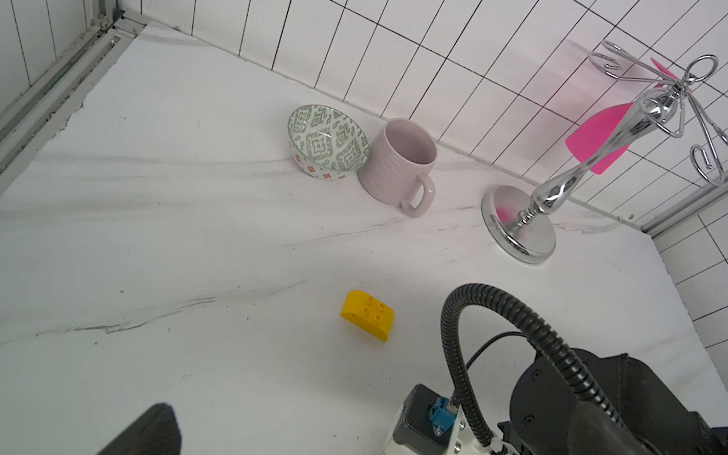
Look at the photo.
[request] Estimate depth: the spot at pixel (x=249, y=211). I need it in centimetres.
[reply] 47.5 centimetres
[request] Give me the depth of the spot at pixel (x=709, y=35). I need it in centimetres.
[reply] 57.4 centimetres
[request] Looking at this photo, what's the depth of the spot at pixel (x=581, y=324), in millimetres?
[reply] 637 millimetres
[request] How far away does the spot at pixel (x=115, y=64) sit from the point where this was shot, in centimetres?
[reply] 50.0 centimetres
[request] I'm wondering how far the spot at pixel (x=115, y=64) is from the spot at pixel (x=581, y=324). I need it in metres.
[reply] 0.773 metres
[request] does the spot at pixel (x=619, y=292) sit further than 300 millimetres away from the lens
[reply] Yes
